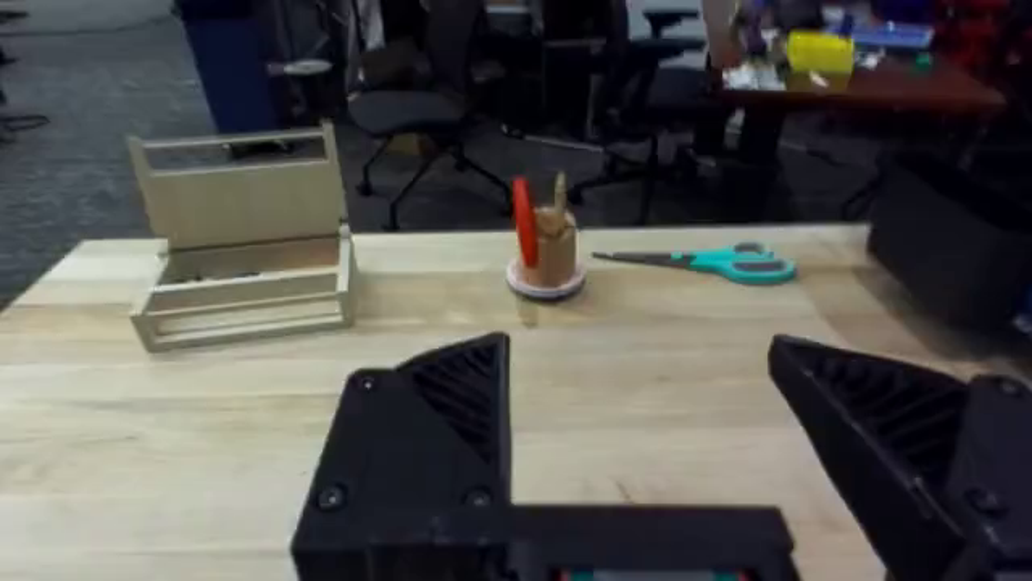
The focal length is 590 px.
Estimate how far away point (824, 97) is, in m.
1.486
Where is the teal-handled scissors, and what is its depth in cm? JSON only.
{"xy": [744, 263], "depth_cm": 62.0}
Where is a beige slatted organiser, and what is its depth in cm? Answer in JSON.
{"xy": [284, 281], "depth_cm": 55.4}
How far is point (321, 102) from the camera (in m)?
3.983
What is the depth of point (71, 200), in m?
2.914
